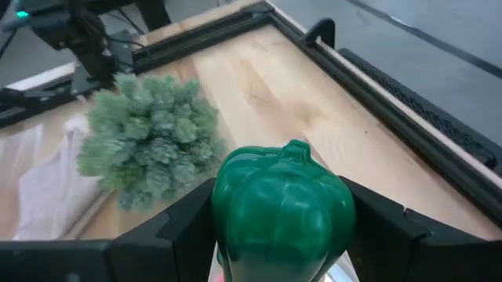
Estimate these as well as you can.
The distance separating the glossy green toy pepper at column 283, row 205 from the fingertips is 0.04 m.
